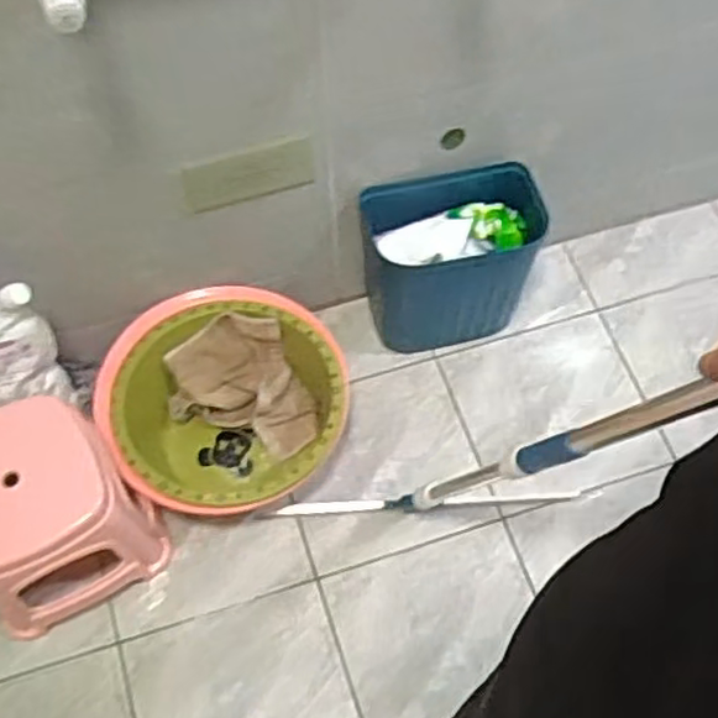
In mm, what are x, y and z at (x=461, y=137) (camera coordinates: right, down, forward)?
(146, -310, 1218)

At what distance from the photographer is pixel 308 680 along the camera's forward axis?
114.2cm

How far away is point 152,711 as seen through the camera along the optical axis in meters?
1.118

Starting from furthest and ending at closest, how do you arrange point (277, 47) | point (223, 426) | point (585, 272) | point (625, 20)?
1. point (585, 272)
2. point (223, 426)
3. point (625, 20)
4. point (277, 47)

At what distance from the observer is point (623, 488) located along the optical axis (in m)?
1.254

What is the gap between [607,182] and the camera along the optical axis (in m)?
1.392

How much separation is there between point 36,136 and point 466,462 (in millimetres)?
741

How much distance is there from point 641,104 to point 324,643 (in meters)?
0.927

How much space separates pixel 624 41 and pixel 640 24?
0.028m

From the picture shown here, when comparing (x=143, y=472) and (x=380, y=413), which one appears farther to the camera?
(x=380, y=413)

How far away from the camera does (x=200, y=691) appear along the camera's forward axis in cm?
113.1

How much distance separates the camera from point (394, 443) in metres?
1.319

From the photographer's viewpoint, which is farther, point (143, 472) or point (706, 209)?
point (706, 209)

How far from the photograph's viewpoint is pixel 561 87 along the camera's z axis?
120.6 cm

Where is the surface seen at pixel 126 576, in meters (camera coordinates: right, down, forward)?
(-0.329, 0.309, 1.166)

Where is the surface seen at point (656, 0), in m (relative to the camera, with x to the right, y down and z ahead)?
(0.389, -0.464, 1.134)

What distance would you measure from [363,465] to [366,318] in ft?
0.890

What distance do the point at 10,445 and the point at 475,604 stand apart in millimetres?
673

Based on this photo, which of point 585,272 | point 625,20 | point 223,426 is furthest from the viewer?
point 585,272

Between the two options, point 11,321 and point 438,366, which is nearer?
point 11,321

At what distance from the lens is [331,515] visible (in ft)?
4.035

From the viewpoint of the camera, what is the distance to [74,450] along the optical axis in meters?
1.105

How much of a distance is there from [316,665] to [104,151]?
73.6 centimetres
